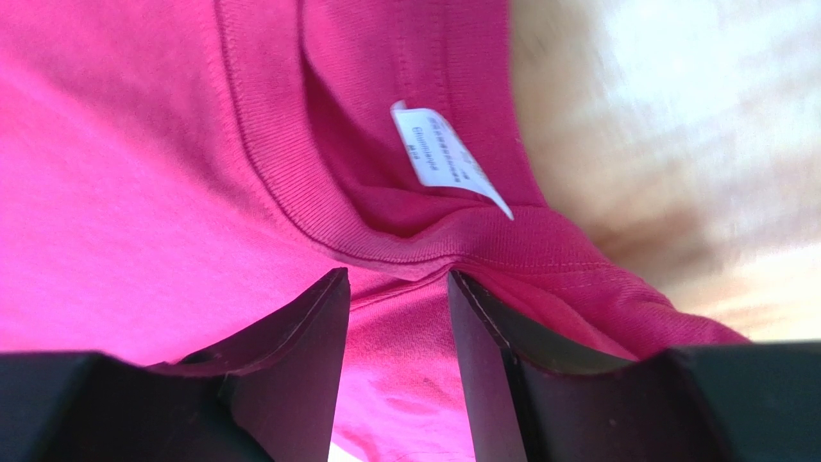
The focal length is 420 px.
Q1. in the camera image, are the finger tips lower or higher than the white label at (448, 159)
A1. lower

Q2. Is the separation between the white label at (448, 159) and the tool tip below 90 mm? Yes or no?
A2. yes

